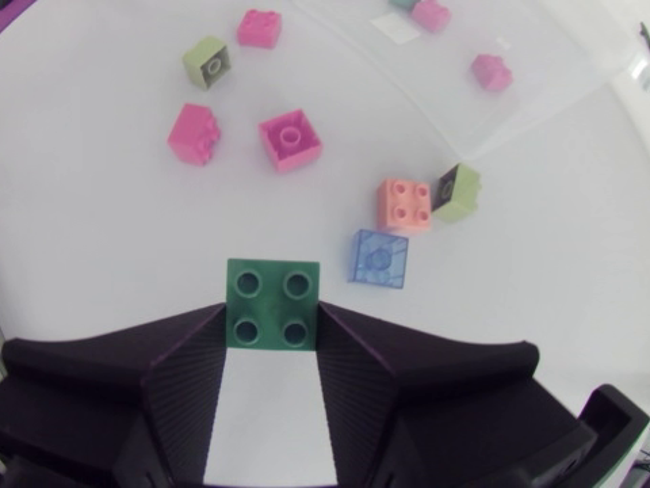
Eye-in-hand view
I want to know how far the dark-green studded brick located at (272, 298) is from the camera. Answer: 3.8 in
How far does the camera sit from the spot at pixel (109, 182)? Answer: 7.3 in
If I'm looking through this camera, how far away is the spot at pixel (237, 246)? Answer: 7.6 in
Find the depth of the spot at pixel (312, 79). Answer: 8.7 in
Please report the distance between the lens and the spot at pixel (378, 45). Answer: 9.4 in
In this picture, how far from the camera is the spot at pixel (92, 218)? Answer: 7.1 in
